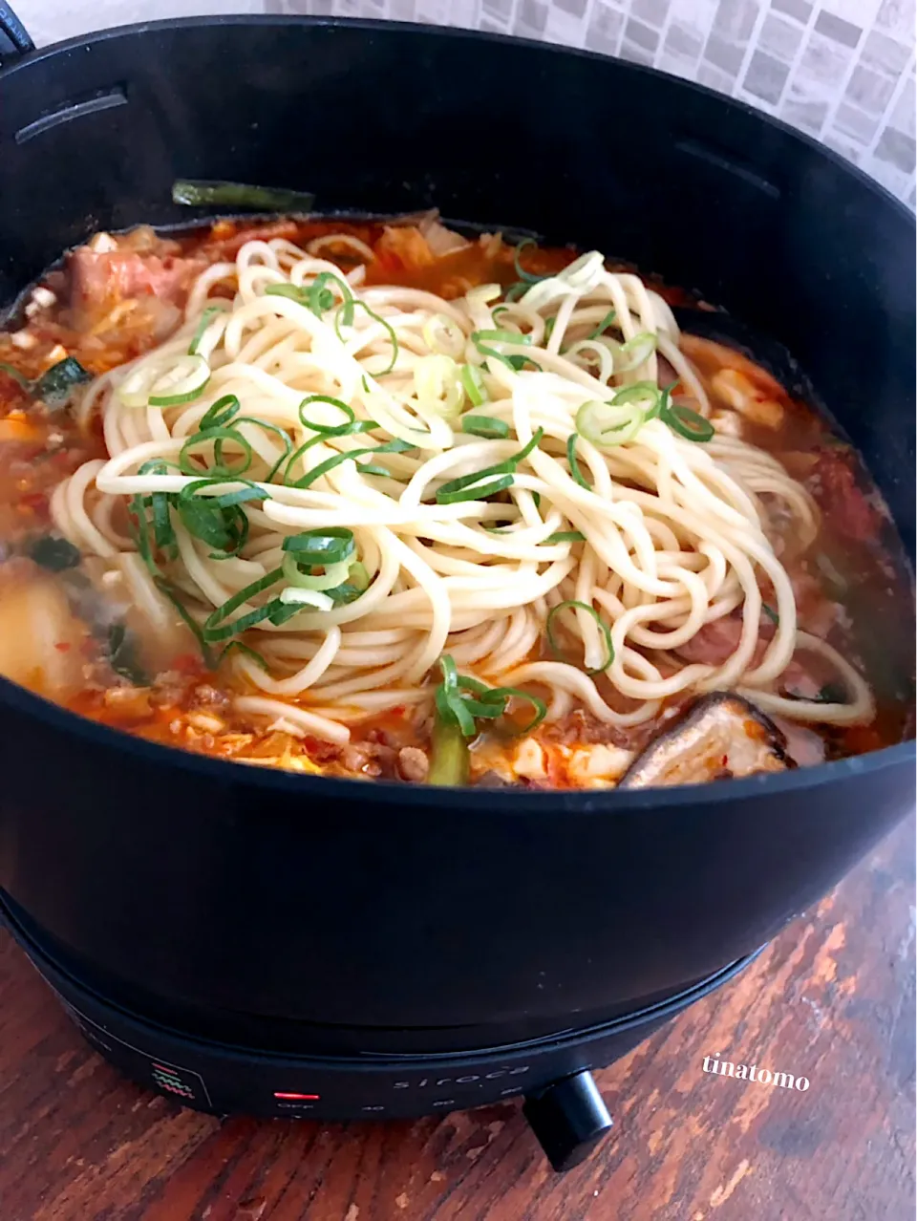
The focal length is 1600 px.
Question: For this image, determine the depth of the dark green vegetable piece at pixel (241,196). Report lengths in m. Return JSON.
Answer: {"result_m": 0.419}

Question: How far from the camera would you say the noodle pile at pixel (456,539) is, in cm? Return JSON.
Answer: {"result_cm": 34.5}

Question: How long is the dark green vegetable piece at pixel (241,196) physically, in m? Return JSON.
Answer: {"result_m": 0.037}

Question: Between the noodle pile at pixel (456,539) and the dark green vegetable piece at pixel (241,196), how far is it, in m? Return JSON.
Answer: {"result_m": 0.131}

